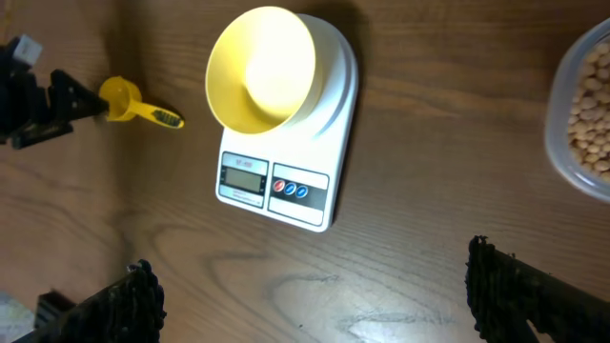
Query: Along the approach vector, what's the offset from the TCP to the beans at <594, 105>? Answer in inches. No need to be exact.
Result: 5
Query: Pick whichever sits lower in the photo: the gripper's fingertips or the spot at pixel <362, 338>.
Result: the spot at pixel <362, 338>
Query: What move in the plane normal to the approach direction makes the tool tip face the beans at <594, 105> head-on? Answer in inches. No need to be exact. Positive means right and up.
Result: (+7, +1)
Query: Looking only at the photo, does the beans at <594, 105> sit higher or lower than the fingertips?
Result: higher
